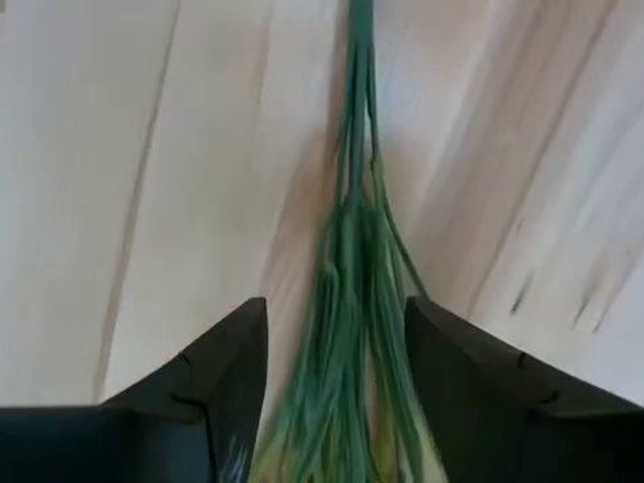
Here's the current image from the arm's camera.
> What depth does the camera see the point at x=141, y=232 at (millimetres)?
139 mm
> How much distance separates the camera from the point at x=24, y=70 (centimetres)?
12.0 cm
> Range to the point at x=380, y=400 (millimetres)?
165 mm
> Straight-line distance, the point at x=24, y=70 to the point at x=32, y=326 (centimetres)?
8.4 cm
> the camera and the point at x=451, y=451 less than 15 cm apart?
yes
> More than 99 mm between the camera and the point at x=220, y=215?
yes
